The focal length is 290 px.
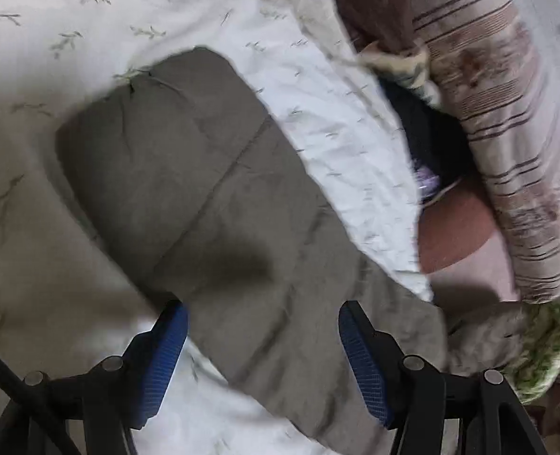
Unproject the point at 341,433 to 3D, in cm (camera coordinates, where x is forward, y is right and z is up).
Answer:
(17.2, 4.8, -15.1)

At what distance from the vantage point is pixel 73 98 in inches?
4.17

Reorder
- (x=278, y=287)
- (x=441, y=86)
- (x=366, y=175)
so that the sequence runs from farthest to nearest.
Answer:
(x=441, y=86) > (x=366, y=175) > (x=278, y=287)

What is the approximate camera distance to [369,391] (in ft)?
0.258

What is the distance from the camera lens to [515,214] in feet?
1.281

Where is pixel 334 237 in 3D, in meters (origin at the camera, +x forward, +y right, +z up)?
(0.216, 0.041, -0.007)

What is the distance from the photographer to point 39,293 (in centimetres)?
8.1

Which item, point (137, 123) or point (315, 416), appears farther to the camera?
point (315, 416)

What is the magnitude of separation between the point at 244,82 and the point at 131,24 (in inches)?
3.47

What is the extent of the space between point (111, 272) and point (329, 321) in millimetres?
138

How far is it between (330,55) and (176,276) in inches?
12.37

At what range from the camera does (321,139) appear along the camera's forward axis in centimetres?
26.8

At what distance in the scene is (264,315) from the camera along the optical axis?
15.0 cm

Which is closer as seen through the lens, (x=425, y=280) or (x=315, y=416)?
(x=315, y=416)

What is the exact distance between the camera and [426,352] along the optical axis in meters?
0.235

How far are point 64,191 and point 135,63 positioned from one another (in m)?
0.090

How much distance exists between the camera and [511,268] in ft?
1.577

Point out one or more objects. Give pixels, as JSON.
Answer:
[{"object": "white bedsheet", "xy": [29, 31]}]
